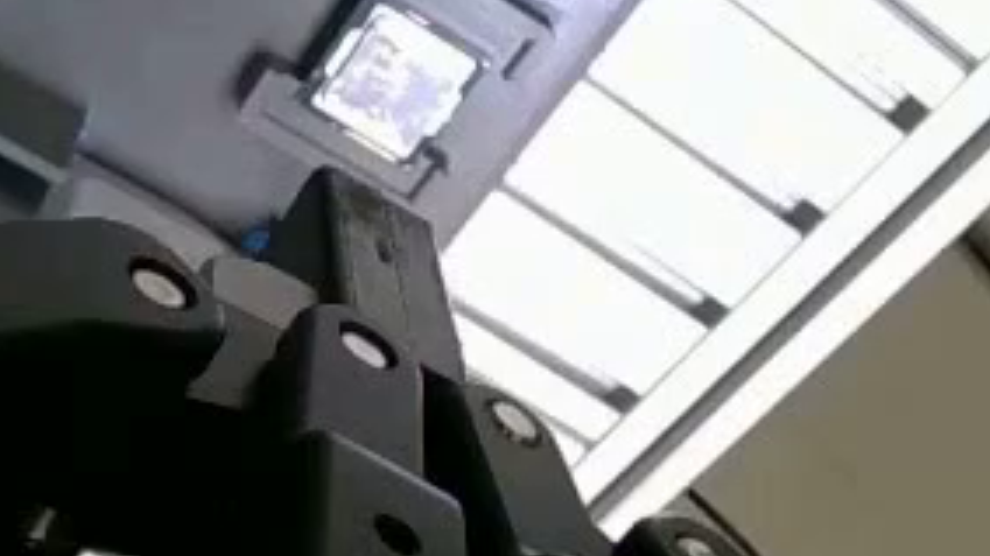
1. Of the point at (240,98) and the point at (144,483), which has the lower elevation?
the point at (240,98)
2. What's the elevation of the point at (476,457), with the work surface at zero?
about 252 millimetres
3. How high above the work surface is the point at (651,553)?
about 259 millimetres
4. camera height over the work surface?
about 344 millimetres
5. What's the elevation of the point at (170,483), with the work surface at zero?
about 255 millimetres
